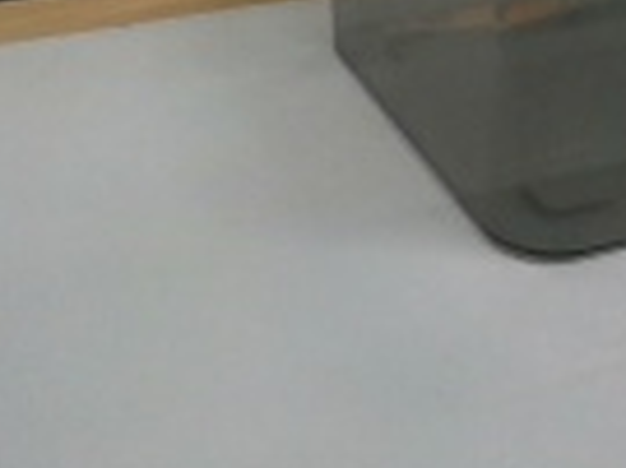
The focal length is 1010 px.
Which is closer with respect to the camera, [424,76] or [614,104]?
[614,104]

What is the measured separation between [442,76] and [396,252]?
0.169 ft

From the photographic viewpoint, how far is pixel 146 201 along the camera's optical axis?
1.001ft

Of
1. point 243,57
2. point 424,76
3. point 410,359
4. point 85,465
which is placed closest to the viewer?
point 85,465

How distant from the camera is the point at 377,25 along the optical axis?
327 millimetres

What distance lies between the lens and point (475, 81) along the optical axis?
0.863ft

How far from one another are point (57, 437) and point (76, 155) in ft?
0.413

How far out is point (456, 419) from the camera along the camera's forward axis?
0.743 feet

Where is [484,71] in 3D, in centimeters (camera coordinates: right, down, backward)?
(4.4, -4.1, -25.5)

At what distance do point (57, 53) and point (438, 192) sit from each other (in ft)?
0.565

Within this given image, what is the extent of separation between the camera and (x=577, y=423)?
0.223 m

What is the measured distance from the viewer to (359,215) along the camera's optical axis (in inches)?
11.57

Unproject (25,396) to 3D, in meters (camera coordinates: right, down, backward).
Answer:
(-0.067, 0.038, -0.240)

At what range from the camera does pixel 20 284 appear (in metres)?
0.276

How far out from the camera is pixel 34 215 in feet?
0.990

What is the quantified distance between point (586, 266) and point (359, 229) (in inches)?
2.54

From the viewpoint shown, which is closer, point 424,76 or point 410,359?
point 410,359

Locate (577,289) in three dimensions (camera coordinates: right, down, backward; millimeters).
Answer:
(70, 15, -261)

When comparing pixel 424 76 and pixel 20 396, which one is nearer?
pixel 20 396

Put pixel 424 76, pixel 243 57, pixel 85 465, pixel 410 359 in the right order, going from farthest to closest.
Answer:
pixel 243 57 → pixel 424 76 → pixel 410 359 → pixel 85 465

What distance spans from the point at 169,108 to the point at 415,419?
0.169 m

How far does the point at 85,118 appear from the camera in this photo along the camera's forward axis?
0.350 meters

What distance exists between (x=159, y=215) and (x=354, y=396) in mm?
95
